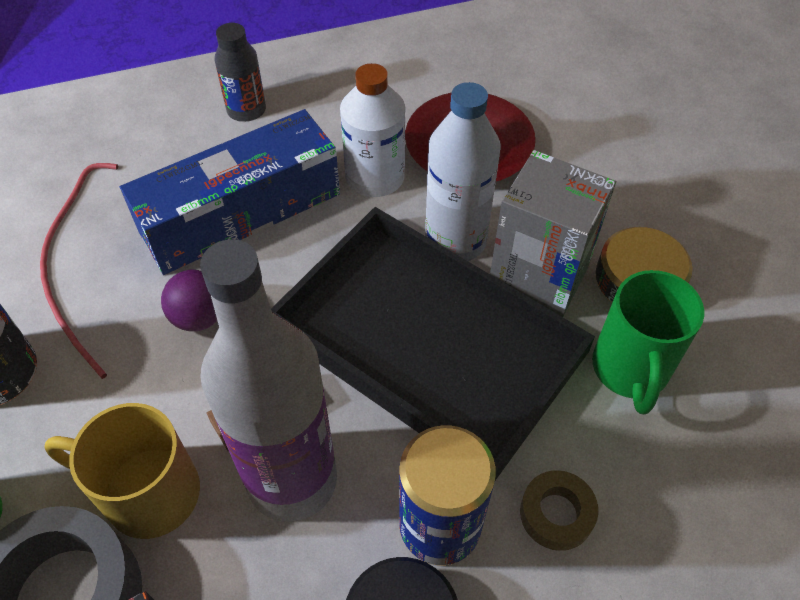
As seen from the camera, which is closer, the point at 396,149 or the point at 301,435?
the point at 301,435

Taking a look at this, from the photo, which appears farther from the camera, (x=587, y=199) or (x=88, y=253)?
(x=88, y=253)

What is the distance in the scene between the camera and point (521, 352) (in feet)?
2.422

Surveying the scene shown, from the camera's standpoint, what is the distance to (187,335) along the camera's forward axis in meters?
0.751

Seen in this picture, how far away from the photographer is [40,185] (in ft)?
2.806

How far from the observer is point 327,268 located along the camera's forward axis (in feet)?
2.536

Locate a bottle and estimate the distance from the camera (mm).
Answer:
(266,391), 487 mm

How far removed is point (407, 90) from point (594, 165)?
0.234 meters

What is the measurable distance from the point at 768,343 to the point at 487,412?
0.275m

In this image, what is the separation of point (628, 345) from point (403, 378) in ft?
0.647

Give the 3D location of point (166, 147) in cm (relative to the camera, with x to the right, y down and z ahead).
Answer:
(-25.7, -16.8, 88.7)

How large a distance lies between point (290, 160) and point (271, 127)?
0.165ft

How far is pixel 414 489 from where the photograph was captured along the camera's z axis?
1.776ft

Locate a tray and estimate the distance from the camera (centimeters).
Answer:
(434, 335), 74.8 centimeters

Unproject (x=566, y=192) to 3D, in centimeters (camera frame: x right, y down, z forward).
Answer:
(14.1, -9.1, 68.2)

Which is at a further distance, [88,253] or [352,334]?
[88,253]

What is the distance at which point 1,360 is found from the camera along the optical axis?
0.673 metres

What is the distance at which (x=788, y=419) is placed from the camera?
705mm

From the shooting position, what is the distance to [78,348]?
2.418 ft
